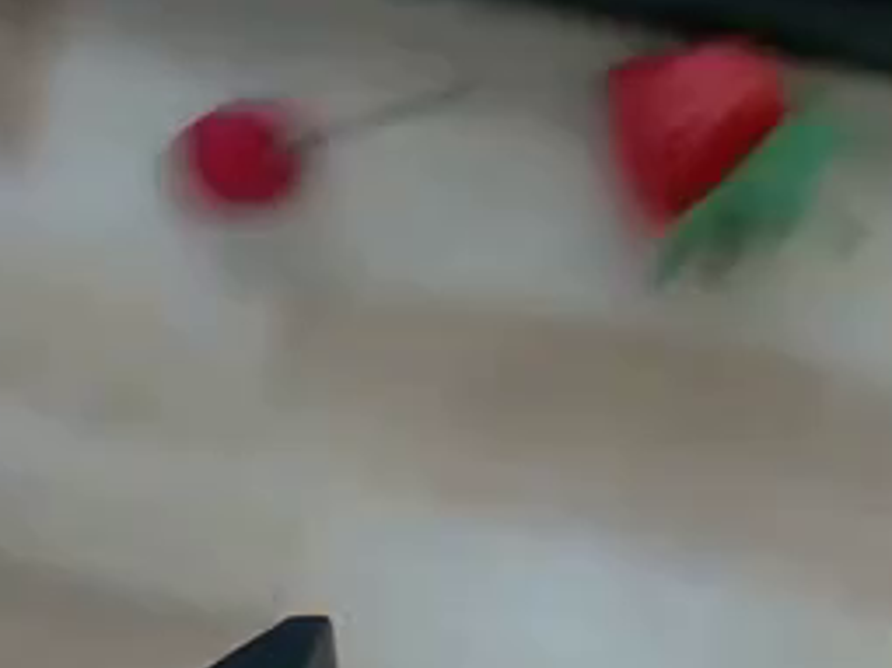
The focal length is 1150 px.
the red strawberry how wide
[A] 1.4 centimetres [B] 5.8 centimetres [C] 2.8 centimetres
C
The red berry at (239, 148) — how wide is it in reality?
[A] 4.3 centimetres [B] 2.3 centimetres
B
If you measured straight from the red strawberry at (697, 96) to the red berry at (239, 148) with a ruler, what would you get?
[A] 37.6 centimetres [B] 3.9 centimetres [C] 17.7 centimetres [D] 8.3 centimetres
D
